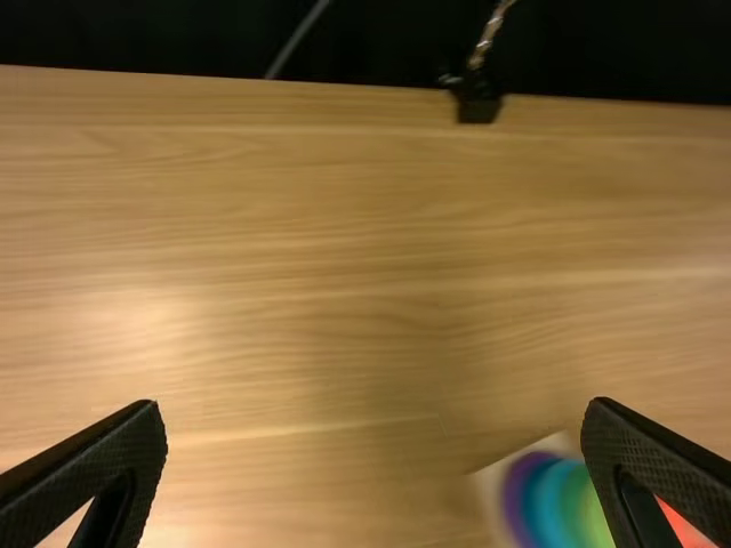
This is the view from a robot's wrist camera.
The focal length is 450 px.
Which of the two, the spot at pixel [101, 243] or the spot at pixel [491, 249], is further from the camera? the spot at pixel [491, 249]
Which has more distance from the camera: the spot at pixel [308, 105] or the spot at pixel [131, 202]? the spot at pixel [308, 105]
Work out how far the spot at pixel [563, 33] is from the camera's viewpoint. 50.5 centimetres
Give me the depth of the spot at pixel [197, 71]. 46.3 centimetres
